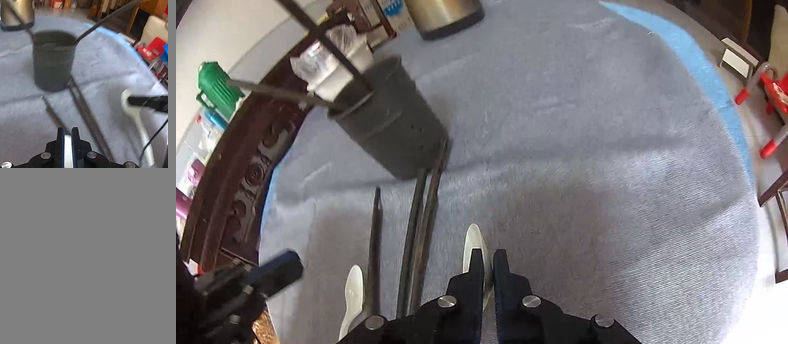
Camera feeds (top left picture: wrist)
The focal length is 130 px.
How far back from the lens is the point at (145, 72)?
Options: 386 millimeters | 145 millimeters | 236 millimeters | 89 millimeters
386 millimeters
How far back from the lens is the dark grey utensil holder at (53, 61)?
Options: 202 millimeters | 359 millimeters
202 millimeters
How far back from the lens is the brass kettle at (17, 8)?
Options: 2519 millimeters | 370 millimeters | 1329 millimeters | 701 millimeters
370 millimeters
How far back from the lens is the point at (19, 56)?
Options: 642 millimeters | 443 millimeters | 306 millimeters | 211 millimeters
306 millimeters
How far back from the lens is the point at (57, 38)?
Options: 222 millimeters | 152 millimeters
222 millimeters
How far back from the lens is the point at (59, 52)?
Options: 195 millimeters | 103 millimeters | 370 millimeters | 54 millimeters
195 millimeters
